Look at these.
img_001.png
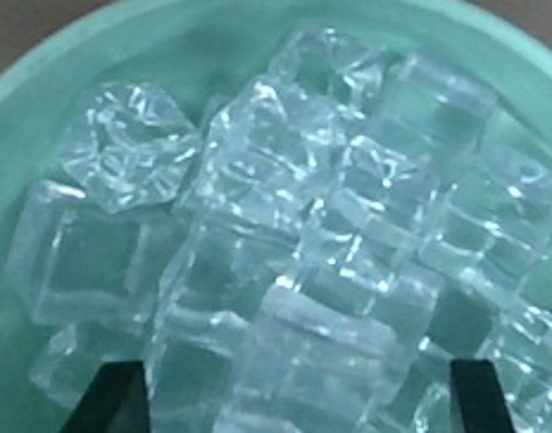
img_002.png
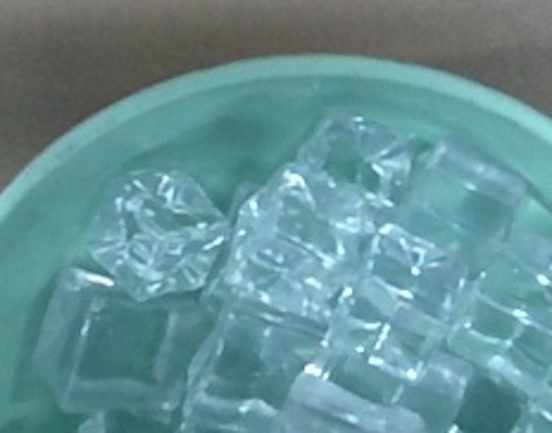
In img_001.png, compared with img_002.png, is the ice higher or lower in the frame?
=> Higher.
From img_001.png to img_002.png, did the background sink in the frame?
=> Yes.
